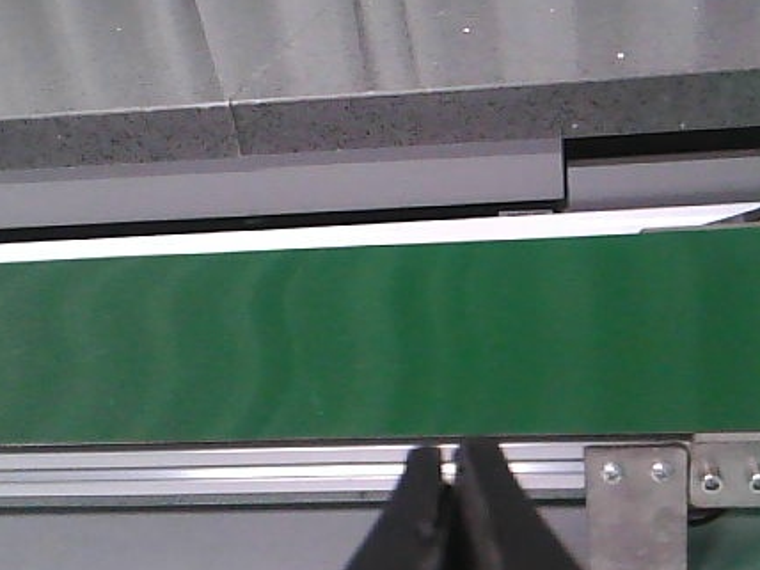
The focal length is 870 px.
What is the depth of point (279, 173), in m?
0.615
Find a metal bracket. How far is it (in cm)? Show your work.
Position in the image: (634, 482)
Endpoints: (588, 521), (686, 521)
Apparent span = 686 - 588 = 98 px
Real span ≈ 3.3 cm
Depth = focal length · real span / apparent span = 870 · 3.3 / 98 = 29.3 cm
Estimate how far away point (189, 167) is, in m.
0.617
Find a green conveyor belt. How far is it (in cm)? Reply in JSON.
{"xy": [709, 327], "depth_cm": 34.2}
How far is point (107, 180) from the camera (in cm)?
62.7
